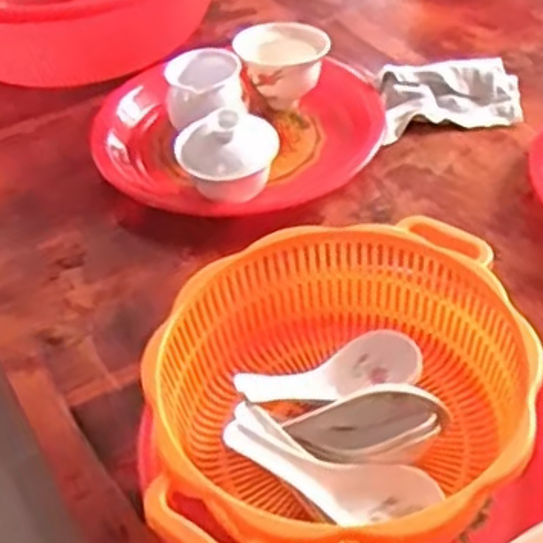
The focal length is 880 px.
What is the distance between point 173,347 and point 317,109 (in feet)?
1.239

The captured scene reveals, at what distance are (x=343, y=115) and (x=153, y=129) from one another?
18.0 centimetres

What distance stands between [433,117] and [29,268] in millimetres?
380

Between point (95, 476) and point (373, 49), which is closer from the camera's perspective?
point (95, 476)

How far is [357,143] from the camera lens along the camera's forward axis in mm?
763

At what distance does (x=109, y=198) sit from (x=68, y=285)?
10.8cm

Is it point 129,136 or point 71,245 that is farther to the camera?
point 129,136

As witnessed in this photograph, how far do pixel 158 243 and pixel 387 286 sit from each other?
8.15 inches

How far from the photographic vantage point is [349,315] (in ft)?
2.059

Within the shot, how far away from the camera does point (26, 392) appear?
0.626m

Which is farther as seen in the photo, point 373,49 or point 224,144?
point 373,49

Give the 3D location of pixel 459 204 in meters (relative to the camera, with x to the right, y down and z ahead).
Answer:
(0.159, -0.057, 0.734)

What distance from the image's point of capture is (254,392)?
539 millimetres

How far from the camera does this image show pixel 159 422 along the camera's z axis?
1.600 feet

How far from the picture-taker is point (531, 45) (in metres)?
0.905

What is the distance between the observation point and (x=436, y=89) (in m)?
0.819

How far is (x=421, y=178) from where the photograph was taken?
75.6 centimetres

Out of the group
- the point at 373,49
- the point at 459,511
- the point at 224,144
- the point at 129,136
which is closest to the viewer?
the point at 459,511

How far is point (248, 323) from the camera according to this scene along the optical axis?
2.007 ft

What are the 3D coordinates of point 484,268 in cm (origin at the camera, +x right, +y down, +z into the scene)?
(13.1, -0.2, 54.1)

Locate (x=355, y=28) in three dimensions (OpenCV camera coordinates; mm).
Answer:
(95, -277, 972)

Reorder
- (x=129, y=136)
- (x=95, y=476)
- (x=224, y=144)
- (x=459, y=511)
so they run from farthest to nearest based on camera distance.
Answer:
1. (x=129, y=136)
2. (x=224, y=144)
3. (x=95, y=476)
4. (x=459, y=511)

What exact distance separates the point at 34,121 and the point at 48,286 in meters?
0.241
